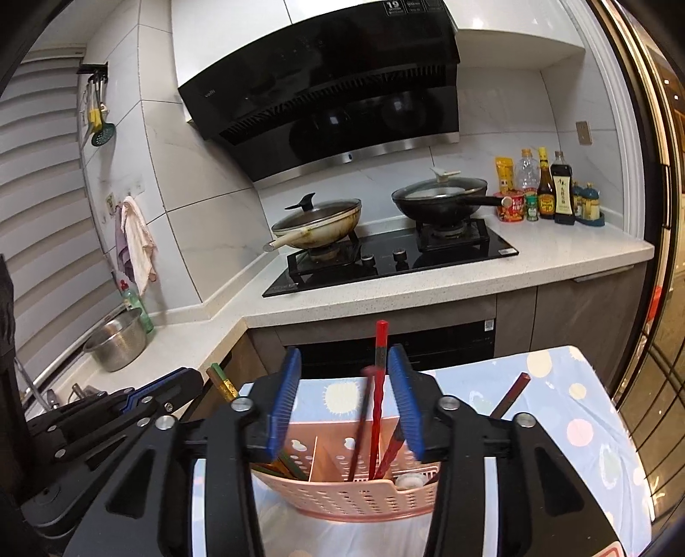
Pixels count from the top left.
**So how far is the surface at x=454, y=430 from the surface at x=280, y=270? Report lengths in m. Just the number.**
0.99

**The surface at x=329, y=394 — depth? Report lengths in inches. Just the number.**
17

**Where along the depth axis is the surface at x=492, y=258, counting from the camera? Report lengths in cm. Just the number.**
62

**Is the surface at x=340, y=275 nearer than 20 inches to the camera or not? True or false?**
False

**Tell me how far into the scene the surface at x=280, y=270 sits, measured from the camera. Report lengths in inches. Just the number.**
40

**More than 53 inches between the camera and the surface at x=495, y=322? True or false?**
False

